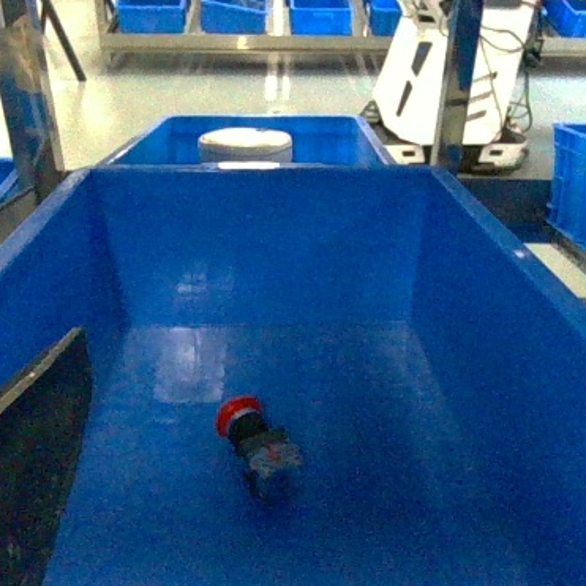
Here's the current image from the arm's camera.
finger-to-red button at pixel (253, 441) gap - 15 inches.
